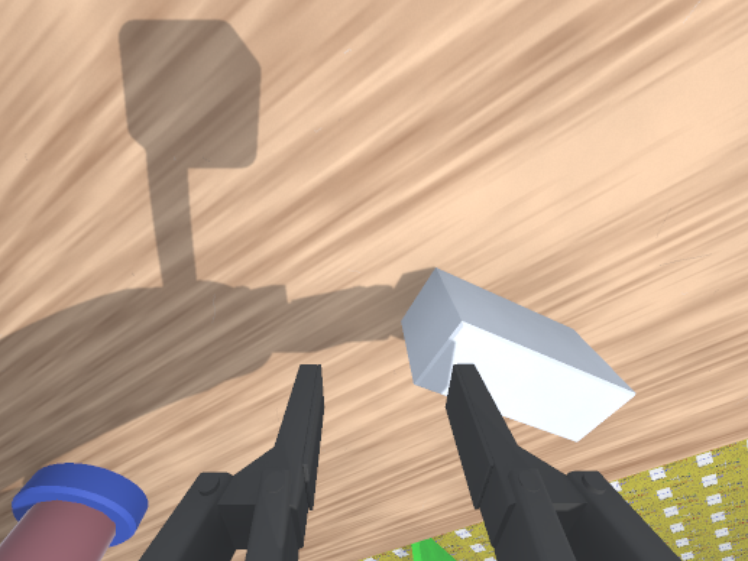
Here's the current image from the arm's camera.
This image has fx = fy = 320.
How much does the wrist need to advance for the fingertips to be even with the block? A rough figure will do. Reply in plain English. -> Ignoring sideways offset, the block is ahead of the fingertips along the tool axis by 17 mm.
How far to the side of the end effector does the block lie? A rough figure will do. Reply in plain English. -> Centering the tool tip on the block calls for a sideways translation of 52 mm right.
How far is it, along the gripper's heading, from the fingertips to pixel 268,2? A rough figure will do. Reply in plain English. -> Along the tool axis, pixel 268,2 sits beyond the tool tip by 69 mm.
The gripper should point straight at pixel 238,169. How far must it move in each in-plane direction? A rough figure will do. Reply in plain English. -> Lining the jaws up with pixel 238,169 requires a translation of 64 mm left and 63 mm up.
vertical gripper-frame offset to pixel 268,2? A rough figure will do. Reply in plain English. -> Measured in the wrist cam image, pixel 268,2's vertical distance from the end effector's aim line is 121 mm up.
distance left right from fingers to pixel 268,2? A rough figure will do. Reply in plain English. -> The lateral offset of pixel 268,2 from the gripper fingertips is 42 mm left.
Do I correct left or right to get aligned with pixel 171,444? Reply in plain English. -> The side of the gripper that pixel 171,444 is on is the left.
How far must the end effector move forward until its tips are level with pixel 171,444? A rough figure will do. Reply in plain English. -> For the fingertips to be even with pixel 171,444, the arm must advance 66 mm.
